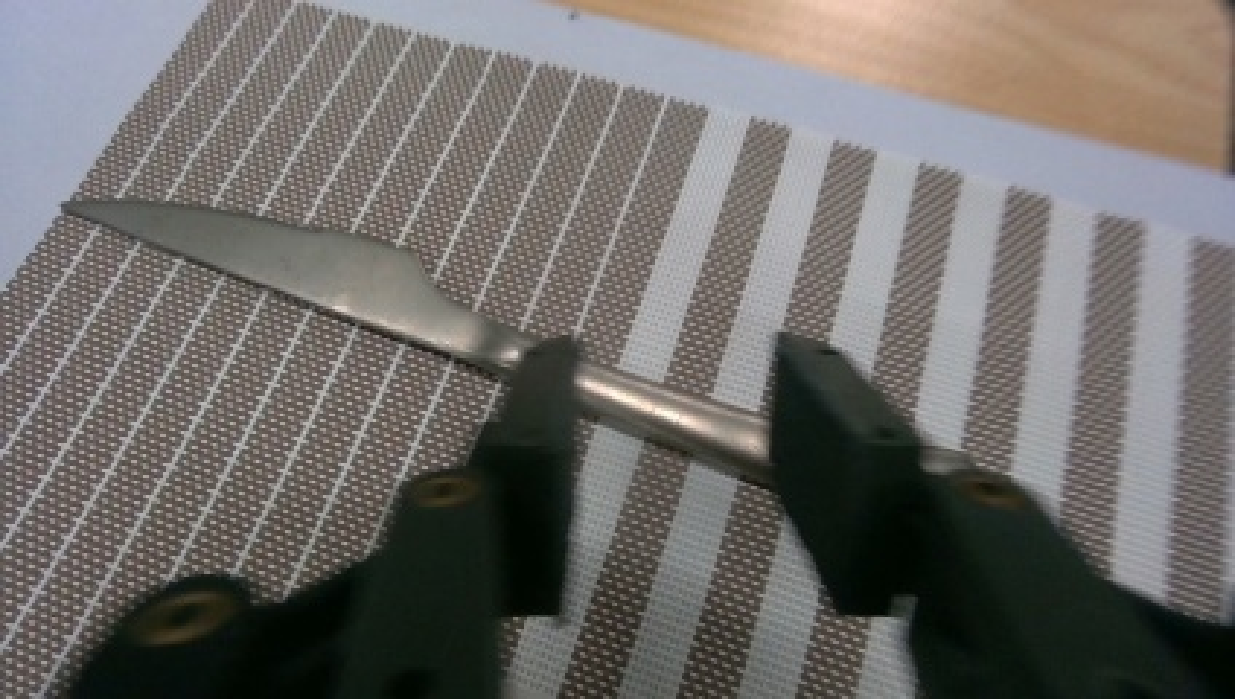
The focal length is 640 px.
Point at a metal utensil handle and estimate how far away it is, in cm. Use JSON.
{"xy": [691, 423], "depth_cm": 14.1}
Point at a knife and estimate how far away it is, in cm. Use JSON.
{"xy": [353, 275], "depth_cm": 15.5}
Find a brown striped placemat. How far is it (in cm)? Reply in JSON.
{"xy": [642, 222], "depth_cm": 16.0}
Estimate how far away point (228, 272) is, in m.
0.156
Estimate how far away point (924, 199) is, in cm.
16.2
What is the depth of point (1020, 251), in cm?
15.8
